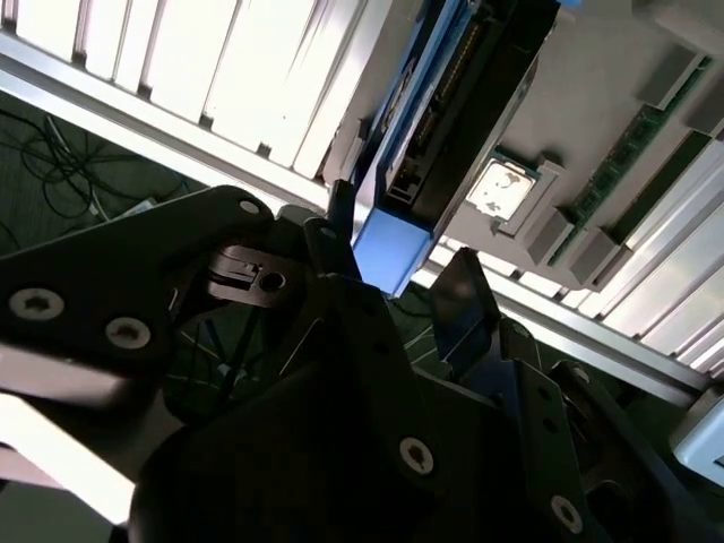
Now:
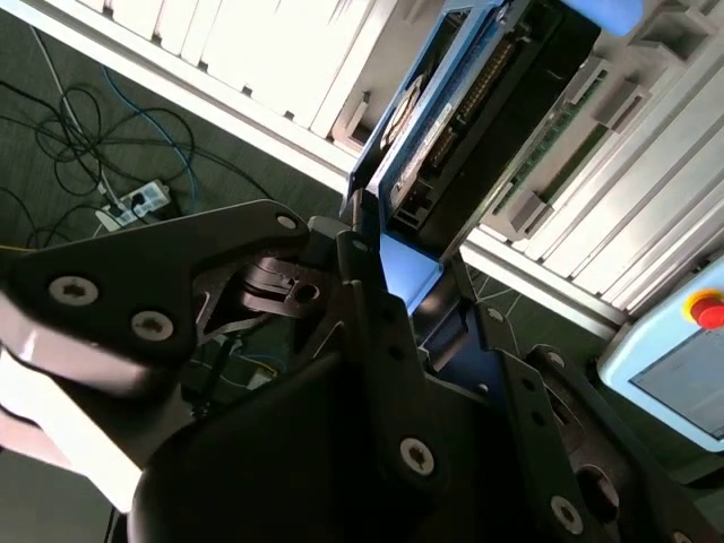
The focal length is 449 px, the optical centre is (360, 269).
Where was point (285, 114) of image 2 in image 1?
[258, 150]
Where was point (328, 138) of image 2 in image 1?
[317, 179]
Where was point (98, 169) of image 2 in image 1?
[89, 189]
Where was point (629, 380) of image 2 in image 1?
[715, 461]
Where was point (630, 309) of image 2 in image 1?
[714, 371]
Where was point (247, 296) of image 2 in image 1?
moved
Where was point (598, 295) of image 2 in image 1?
[673, 356]
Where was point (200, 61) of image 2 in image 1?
[141, 86]
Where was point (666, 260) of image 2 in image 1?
out of view
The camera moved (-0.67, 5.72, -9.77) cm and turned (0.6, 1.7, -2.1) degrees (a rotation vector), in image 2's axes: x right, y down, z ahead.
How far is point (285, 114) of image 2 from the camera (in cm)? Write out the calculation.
Match in image 1: (258, 150)
Lens distortion: small
With the camera's turn undone = (258, 150) rotated by (-0.6, -1.7, 2.1) degrees = (249, 150)
Disparity in x = 249 - 285 = -36 px
Pixels from centre = 249 - 360 = -111 px
Depth = (focal length * move right - pixels from centre * move ahead) / disparity = (449 * (-0.67) - (-111) * (-9.77)) / (-36) = (-300.83 - 1084.47) / (-36) = -1385.3 / (-36) = 38.5 cm
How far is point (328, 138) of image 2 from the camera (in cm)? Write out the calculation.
Match in image 1: (317, 179)
Lens distortion: small
With the camera's turn undone = (317, 179) rotated by (-0.6, -1.7, 2.1) degrees = (307, 182)
Disparity in y = 182 - 138 = 44 px
Pixels from centre = 182 - 269 = -87 px
Depth = (focal length * move down - pixels from centre * move ahead) / disparity = (449 * 5.72 - (-87) * (-9.77)) / 44 = (2568.28 - 849.99) / 44 = 1718.29 / 44 = 39.1 cm
